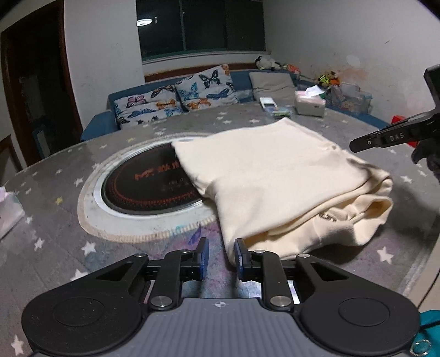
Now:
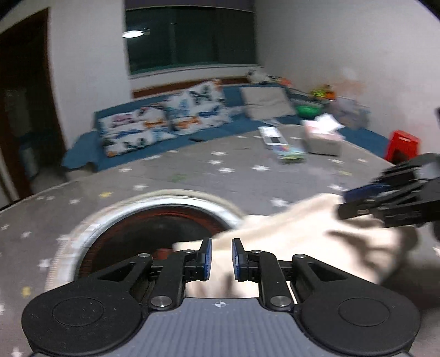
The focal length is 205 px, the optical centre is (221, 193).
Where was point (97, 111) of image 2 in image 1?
[112, 94]
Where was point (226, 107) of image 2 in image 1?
[235, 91]
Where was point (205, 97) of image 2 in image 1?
[215, 81]
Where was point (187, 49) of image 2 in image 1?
[197, 36]
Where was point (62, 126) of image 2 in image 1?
[77, 108]
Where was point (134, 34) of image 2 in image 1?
[146, 22]
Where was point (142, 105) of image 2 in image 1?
[155, 87]
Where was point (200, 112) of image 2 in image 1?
[210, 94]
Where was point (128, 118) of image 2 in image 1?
[141, 99]
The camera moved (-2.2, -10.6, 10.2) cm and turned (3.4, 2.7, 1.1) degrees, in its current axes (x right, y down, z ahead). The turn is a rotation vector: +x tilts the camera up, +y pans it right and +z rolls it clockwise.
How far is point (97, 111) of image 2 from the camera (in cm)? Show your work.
Match in image 1: (112, 94)
Lens distortion: too large to triangulate
Depth: about 154.5 cm
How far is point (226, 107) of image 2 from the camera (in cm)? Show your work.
Match in image 1: (235, 91)
Lens distortion: too large to triangulate
Depth: about 197.1 cm
